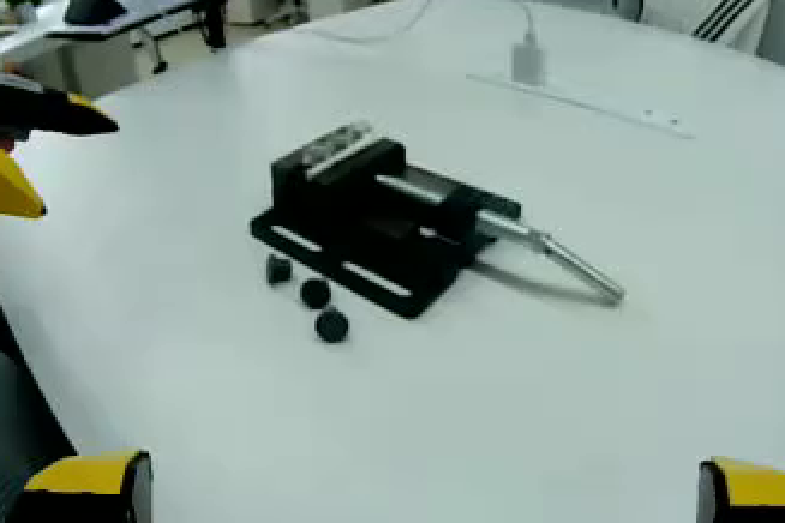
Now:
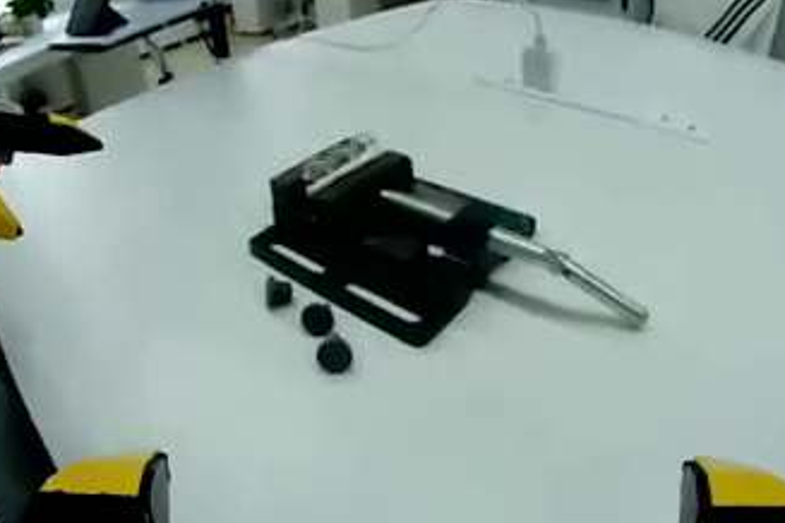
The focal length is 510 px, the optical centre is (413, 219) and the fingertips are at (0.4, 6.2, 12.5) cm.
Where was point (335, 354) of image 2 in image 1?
[333, 325]
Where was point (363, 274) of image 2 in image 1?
[358, 253]
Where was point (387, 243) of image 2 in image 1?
[382, 224]
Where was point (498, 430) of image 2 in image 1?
[484, 397]
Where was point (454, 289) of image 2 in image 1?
[444, 267]
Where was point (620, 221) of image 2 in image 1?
[603, 209]
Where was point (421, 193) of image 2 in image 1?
[413, 178]
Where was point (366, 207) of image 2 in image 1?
[361, 190]
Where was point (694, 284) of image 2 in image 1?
[678, 270]
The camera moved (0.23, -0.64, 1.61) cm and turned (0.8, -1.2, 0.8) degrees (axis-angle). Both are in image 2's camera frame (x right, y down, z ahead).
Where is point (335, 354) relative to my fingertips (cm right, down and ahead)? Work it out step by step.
Same point in image 1: (333, 325)
Lens distortion: small
Without the rotation = (333, 325) rotated by (-0.8, 1.2, -0.8) degrees = (345, 333)
Shift in y = 333 - 354 = -21 px
Pixels from centre = 333 - 219 = 114 px
Depth = (focal length · move down - pixels from centre · move ahead) / shift = (510 · (-0.64) - 114 · 1.61) / (-21) = (-326.4 - 183.54) / (-21) = -509.94 / (-21) = 24.3 cm
Right of the camera ≈ -3.8 cm
Down from the camera ≈ 6.6 cm
From the fingertips = (right, down, depth) - fingertips = (-3.8, 6.6, 24.3) - (0.4, 6.2, 12.5) = (-4.2, 0.4, 11.8) cm
If I closed now, would that point be between the fingertips? no
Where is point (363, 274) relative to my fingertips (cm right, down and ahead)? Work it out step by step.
Same point in image 1: (358, 253)
Lens distortion: too large to triangulate
Depth by eye ≈ 30.1 cm
Right of the camera = (x - centre x) · depth / focal length = (363 - 413) · 30.1 / 510 = -3.0 cm
Down from the camera = (y - centre y) · depth / focal length = (274 - 219) · 30.1 / 510 = 3.2 cm
From the fingertips = (right, down, depth) - fingertips = (-3.0, 3.2, 30.1) - (0.4, 6.2, 12.5) = (-3.4, -3.0, 17.6) cm
If I closed now, would that point be between the fingertips? no
